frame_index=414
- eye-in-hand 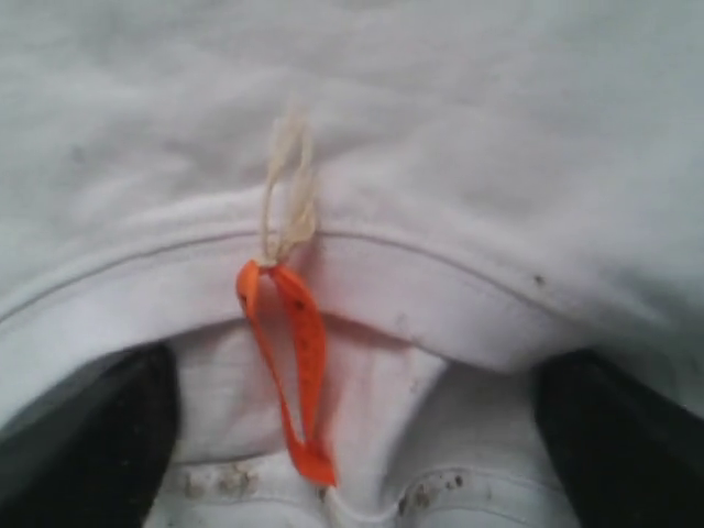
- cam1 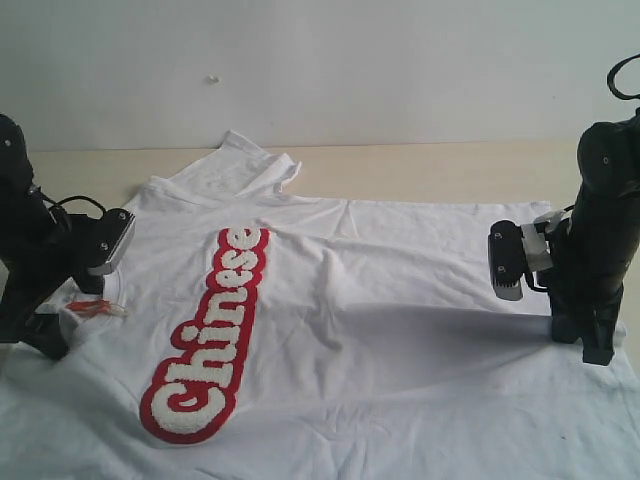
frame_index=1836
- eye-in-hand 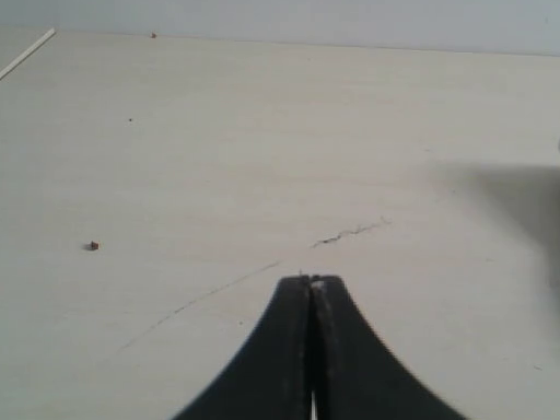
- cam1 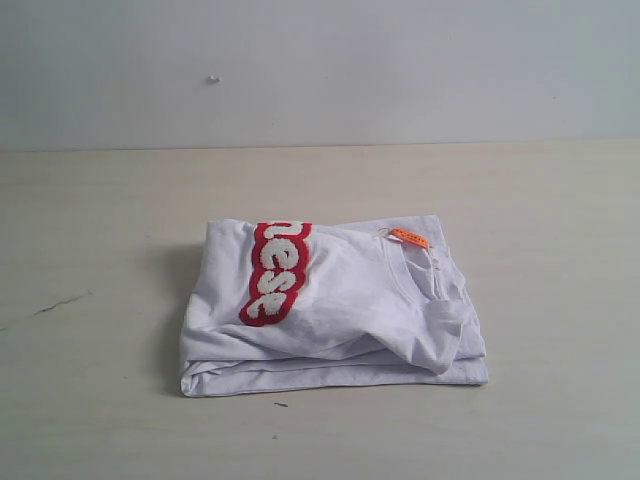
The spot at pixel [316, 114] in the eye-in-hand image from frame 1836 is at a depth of 52cm.
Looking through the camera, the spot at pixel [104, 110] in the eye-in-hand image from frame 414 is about 10cm away.
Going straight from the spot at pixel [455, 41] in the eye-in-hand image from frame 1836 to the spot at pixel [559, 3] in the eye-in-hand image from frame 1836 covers 12cm.
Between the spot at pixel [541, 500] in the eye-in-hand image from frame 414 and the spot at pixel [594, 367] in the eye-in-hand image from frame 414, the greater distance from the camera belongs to the spot at pixel [541, 500] in the eye-in-hand image from frame 414.
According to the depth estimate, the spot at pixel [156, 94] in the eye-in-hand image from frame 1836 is 55cm from the camera.
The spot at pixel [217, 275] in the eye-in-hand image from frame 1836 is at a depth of 36cm.
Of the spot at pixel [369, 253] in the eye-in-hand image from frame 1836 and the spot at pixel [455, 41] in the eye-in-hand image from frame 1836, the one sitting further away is the spot at pixel [455, 41] in the eye-in-hand image from frame 1836.
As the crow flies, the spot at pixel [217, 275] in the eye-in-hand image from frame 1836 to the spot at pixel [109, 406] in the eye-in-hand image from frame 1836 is 10cm.
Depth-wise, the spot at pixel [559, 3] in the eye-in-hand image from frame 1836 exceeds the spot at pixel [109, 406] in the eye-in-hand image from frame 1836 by 30cm.
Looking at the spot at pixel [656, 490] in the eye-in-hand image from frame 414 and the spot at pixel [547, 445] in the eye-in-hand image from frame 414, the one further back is the spot at pixel [547, 445] in the eye-in-hand image from frame 414.
